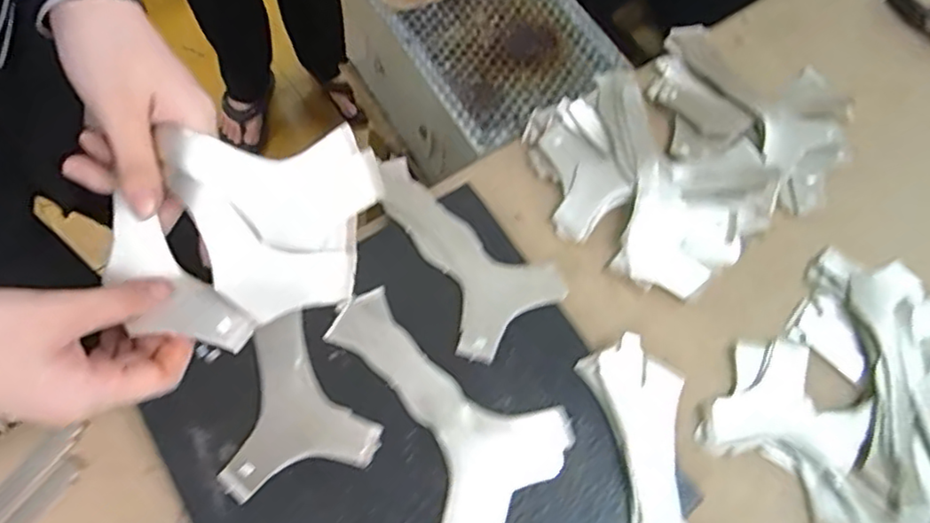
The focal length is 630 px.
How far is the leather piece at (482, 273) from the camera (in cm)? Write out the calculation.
Edge pixels: (380, 163), (514, 319)
Physical span ≈ 16.6 cm
Span in the image = √((514 − 380)² + (319 − 163)²) = 206 px
Distance from the camera = focal length × physical span / span in the image = 630 × 16.6 / 206 = 50.8 cm
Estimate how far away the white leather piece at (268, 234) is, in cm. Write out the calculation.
Edge pixels: (168, 186), (382, 186)
Physical span ≈ 12.1 cm
Span in the image = 382 − 168 = 214 px
Distance from the camera = focal length × physical span / span in the image = 630 × 12.1 / 214 = 35.6 cm
